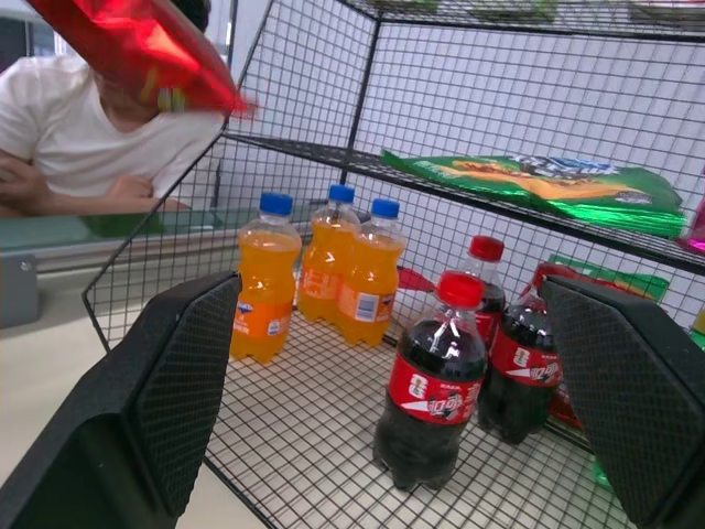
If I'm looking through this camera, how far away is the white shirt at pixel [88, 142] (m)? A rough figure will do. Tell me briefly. Estimated at 0.86 m.
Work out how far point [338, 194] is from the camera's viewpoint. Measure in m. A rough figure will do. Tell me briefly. Its depth is about 0.47 m.
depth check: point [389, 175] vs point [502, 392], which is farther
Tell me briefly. Farther: point [502, 392]
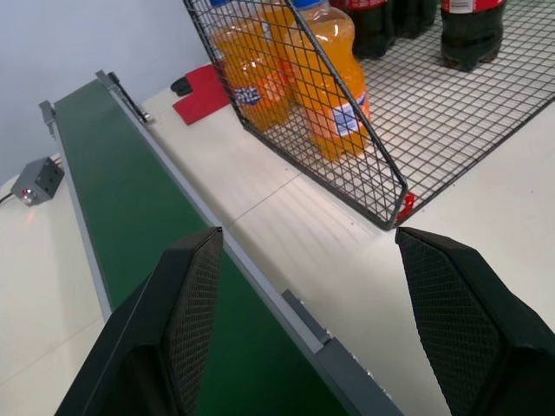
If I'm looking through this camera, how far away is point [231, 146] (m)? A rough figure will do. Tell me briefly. Estimated at 0.43 m.
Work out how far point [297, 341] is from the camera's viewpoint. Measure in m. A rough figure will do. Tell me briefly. Its depth is about 0.17 m.
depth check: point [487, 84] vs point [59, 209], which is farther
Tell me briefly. Farther: point [59, 209]
